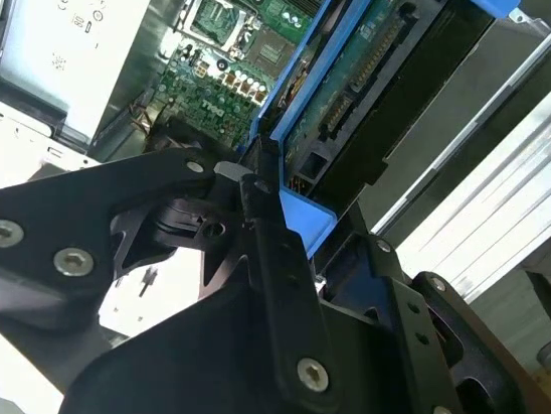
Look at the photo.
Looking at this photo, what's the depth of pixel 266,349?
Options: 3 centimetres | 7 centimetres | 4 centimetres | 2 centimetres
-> 7 centimetres
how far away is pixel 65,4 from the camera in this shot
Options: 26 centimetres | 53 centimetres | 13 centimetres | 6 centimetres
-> 26 centimetres
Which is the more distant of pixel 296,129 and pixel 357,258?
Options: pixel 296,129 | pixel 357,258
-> pixel 296,129
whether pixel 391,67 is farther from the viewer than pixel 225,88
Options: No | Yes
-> No
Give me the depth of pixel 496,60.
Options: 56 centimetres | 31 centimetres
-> 31 centimetres
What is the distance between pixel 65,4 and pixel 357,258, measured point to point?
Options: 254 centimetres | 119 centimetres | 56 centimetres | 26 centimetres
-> 26 centimetres
